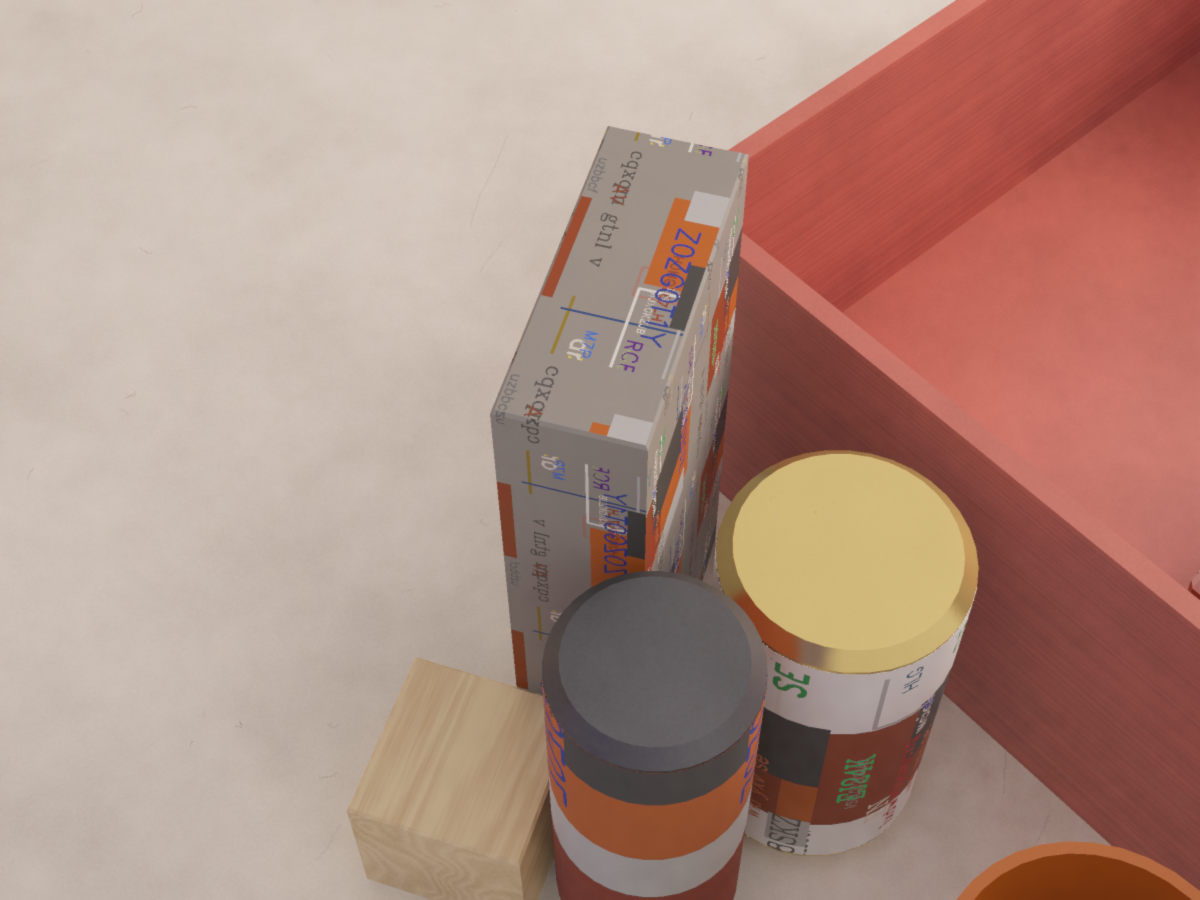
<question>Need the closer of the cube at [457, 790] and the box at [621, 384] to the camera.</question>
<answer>the box</answer>
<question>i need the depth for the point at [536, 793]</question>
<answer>19.0 inches</answer>
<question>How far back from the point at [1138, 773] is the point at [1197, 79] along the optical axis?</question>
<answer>8.6 inches</answer>
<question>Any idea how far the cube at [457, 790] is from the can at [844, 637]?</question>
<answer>4.8 inches</answer>
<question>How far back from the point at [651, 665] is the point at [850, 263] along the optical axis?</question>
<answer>8.2 inches</answer>
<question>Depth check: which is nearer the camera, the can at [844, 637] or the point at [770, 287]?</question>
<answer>the can at [844, 637]</answer>
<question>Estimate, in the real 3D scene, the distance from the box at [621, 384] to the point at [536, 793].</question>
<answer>5.5 inches</answer>
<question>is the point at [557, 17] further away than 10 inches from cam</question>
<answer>yes</answer>
